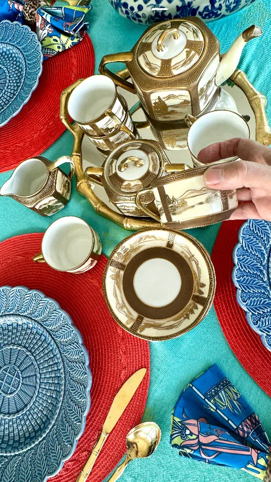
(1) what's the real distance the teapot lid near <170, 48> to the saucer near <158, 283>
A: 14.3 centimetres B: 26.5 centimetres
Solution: B
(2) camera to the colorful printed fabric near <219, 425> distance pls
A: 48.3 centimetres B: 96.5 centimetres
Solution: A
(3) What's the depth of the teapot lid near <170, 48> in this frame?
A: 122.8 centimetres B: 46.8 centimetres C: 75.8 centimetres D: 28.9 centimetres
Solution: B
